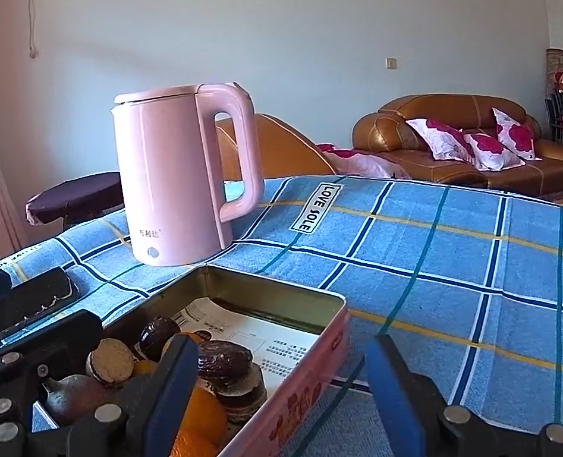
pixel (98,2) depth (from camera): 174.7 centimeters.
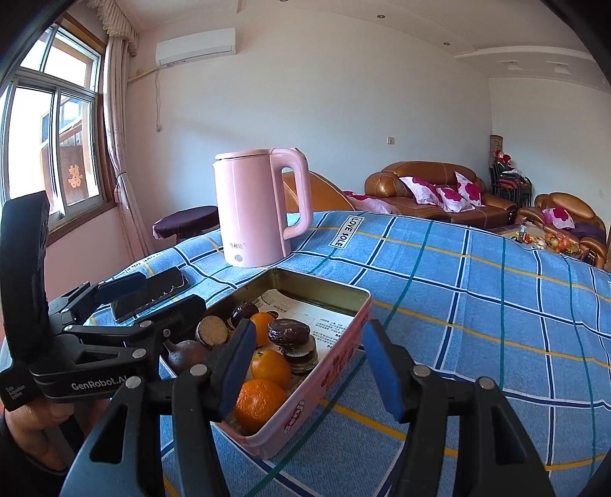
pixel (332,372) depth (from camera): 19.1 centimeters.
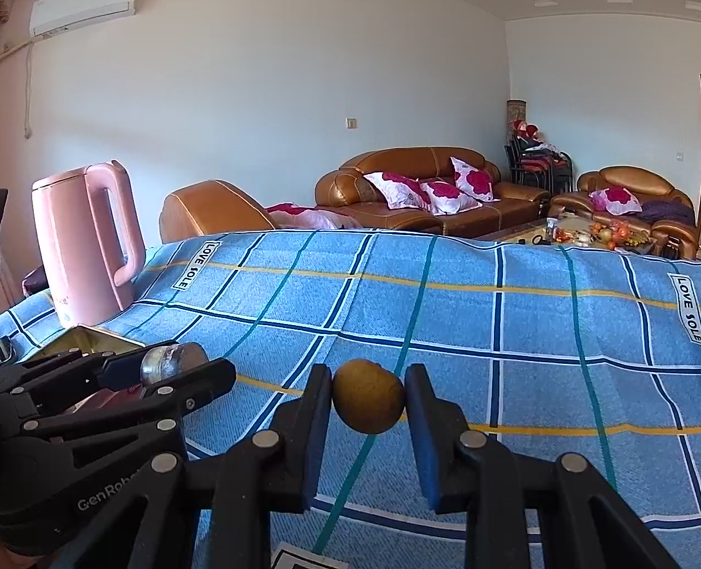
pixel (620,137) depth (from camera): 265.2 centimeters.
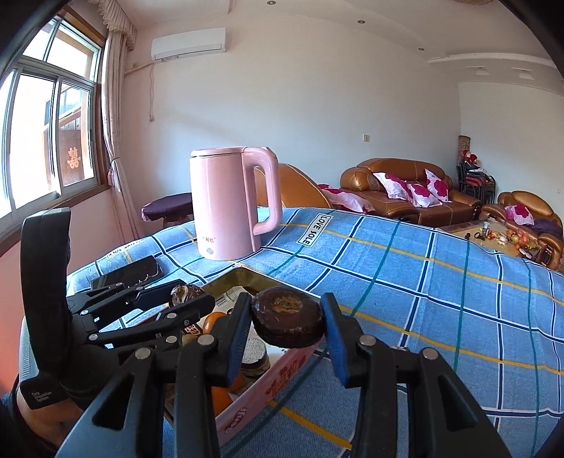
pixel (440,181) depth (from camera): 238.7 centimeters.
